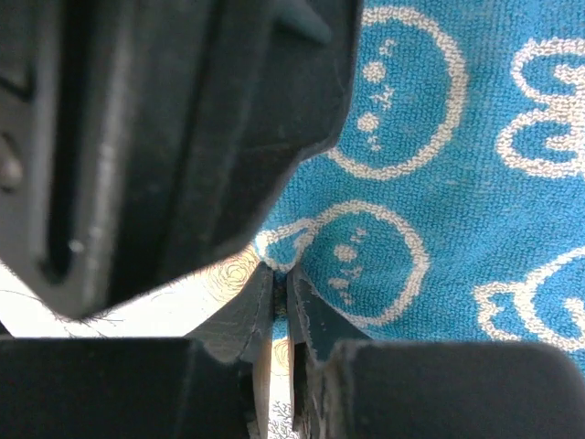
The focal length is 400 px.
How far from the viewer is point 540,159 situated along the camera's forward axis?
0.382ft

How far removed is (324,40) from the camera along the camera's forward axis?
0.067 meters

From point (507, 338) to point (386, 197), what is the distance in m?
0.062

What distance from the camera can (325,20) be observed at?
0.065 m

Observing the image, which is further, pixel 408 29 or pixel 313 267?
pixel 313 267

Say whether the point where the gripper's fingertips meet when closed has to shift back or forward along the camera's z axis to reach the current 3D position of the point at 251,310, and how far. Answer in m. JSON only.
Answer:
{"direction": "back", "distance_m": 0.053}

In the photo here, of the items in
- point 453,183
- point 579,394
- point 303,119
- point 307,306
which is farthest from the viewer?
point 453,183

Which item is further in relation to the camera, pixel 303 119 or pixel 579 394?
pixel 303 119

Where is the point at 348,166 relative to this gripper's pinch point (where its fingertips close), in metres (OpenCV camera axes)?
(0.023, -0.036, -0.021)

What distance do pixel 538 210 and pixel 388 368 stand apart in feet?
0.366

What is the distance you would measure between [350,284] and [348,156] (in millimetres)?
43

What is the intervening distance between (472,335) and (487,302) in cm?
1.3

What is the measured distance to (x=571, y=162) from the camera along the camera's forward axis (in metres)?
0.116

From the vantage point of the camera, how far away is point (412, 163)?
12.4 cm

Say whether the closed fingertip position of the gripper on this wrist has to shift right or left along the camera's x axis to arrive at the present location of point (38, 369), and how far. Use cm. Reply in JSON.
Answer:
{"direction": "left", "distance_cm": 1.6}

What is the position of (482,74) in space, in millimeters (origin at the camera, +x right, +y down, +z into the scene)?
(54, -41, 113)

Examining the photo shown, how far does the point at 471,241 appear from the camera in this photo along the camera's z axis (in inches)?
4.91

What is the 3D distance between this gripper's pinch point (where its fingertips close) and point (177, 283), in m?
0.046

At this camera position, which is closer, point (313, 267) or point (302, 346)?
point (302, 346)

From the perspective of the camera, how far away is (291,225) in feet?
0.446

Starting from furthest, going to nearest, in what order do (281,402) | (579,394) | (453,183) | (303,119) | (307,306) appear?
1. (281,402)
2. (453,183)
3. (307,306)
4. (303,119)
5. (579,394)

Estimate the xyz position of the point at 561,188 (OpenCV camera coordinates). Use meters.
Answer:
(0.079, -0.009, 0.118)

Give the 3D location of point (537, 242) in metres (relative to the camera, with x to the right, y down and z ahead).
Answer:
(0.075, 0.007, 0.123)

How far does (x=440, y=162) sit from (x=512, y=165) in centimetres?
2.0

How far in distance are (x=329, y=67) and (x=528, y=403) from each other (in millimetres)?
60

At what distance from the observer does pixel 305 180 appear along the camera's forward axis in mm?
131

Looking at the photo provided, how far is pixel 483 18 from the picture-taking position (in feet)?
0.361
